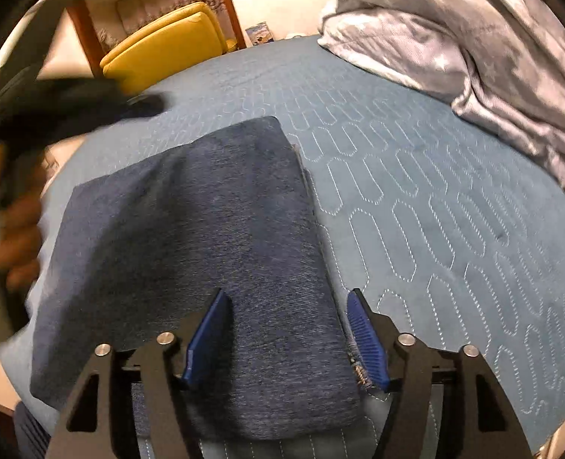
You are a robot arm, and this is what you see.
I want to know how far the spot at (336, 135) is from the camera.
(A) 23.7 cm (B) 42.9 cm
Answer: (A)
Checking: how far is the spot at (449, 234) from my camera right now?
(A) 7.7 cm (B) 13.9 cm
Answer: (B)
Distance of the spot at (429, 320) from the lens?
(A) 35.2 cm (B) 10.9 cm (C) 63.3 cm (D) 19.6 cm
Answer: (B)
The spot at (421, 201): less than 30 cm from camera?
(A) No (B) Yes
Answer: (B)
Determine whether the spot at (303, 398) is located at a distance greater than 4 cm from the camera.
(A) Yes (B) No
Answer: (A)
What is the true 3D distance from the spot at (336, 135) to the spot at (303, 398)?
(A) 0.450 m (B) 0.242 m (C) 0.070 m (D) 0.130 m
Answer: (B)
